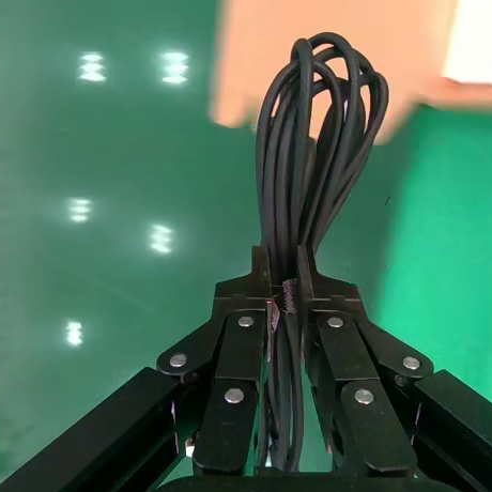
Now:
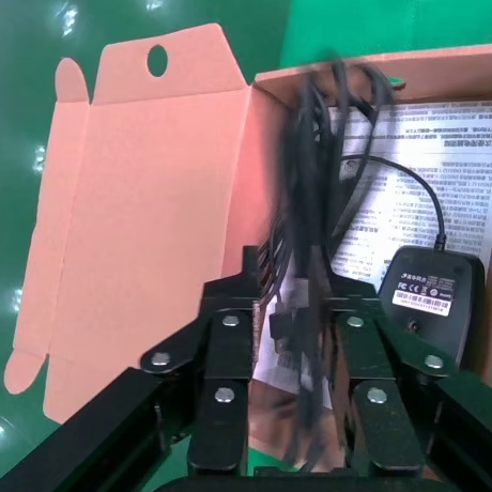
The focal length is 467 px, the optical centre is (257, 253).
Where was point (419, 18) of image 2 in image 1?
out of view
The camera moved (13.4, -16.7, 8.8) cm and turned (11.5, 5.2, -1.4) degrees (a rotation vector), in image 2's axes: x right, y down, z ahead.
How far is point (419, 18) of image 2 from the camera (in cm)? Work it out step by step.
Match in image 1: out of view, so can't triangulate
Depth by eye ≈ 28.1 cm
